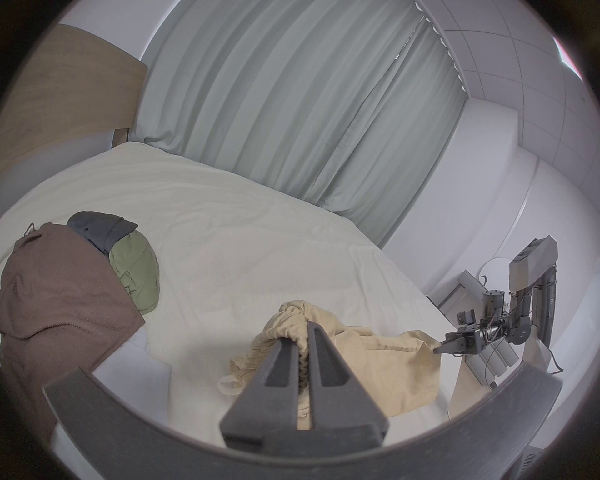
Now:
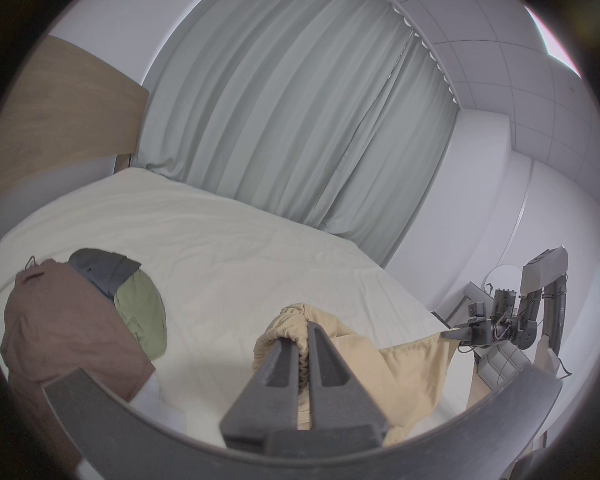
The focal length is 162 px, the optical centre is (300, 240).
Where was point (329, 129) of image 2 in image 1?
[332, 104]
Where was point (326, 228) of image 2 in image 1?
[325, 205]
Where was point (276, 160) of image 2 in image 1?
[276, 133]
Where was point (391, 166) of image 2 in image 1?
[394, 146]
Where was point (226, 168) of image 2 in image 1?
[225, 141]
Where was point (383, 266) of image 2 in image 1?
[381, 247]
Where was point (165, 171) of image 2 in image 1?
[163, 145]
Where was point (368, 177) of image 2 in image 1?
[370, 156]
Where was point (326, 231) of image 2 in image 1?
[325, 208]
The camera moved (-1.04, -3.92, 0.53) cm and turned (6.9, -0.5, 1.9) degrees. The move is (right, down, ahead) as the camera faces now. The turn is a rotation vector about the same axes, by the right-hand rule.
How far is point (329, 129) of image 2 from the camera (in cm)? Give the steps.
In image 1: (332, 104)
Lens distortion: too large to triangulate
Depth ≈ 105.4 cm
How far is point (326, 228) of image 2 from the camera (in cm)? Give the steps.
In image 1: (325, 205)
Lens distortion: small
With the camera's turn undone = (325, 205) rotated by (-6.9, 0.5, -1.9) degrees = (325, 224)
Disparity in y = 224 − 228 = -4 px, too small to triangulate
Depth ≈ 147.2 cm
